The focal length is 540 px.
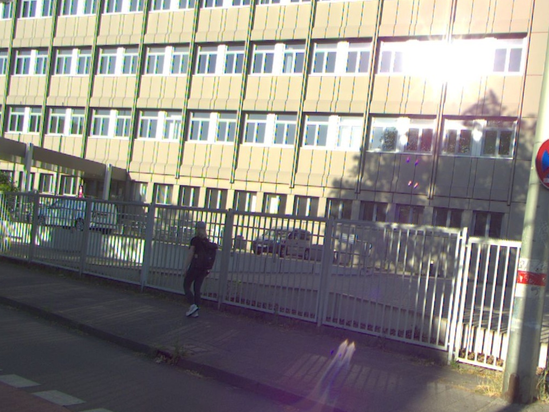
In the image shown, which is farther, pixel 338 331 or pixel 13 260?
pixel 13 260

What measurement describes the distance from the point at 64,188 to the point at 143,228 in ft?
120

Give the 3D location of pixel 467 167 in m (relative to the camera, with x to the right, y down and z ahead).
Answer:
(11.20, -2.25, 30.20)

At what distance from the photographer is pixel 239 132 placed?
38.4m

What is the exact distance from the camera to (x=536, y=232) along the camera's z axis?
90.8ft

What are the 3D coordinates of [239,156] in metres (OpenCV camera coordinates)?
(-2.20, -3.22, 38.40)

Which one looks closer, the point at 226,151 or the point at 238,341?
the point at 238,341

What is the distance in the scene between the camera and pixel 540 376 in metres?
6.53

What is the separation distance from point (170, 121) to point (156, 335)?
3530 centimetres

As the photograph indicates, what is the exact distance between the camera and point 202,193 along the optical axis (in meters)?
39.5

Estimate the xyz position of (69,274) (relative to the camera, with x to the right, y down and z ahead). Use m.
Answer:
(-5.08, 1.72, 14.61)

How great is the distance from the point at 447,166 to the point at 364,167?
209 inches

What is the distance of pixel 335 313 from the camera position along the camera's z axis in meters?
9.59

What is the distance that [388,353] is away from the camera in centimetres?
811

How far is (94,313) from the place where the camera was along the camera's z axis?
9829mm

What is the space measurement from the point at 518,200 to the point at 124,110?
3010 cm

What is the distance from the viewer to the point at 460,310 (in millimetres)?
7509

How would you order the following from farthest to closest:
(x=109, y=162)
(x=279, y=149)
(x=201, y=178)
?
(x=109, y=162) > (x=201, y=178) > (x=279, y=149)

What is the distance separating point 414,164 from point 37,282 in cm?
2352

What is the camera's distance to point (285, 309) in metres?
9.81

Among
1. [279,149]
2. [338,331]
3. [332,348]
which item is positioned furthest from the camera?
[279,149]

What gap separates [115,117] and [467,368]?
4123 cm

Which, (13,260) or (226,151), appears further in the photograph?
(226,151)
